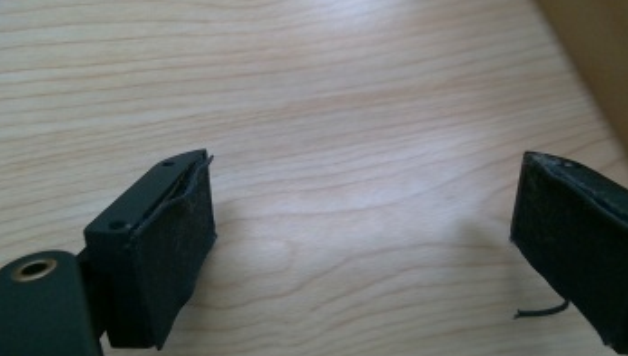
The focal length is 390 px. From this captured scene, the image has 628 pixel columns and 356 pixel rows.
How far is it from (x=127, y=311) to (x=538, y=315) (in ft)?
0.313

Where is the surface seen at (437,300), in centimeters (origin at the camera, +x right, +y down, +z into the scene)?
(3.2, 3.2, 10.1)

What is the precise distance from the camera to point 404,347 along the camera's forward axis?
0.315ft

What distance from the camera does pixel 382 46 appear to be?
13.5 cm

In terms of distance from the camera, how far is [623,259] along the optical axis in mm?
62

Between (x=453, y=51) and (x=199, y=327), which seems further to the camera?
(x=453, y=51)

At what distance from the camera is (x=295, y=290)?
0.101 metres

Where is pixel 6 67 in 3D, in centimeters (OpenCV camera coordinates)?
(-9.9, -3.6, 12.7)

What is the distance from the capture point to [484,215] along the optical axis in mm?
110

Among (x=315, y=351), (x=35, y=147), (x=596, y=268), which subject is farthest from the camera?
(x=35, y=147)

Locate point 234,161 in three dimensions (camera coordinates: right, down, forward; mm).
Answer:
(-23, -5, 116)

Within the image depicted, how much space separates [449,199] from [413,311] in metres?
0.033

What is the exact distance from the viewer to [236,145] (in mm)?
118

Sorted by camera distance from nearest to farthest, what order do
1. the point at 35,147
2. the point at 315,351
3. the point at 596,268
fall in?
the point at 596,268 → the point at 315,351 → the point at 35,147

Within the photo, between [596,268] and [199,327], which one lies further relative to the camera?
[199,327]

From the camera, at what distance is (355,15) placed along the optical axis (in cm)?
14.1

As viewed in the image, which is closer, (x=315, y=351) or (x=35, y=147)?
(x=315, y=351)

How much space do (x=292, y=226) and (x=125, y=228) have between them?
2.05 inches

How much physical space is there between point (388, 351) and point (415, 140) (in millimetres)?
61

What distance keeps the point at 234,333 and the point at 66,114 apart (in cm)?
8.4

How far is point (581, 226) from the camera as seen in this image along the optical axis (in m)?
0.070

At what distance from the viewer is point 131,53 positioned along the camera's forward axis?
0.131 metres

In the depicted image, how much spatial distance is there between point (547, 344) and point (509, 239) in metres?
0.027
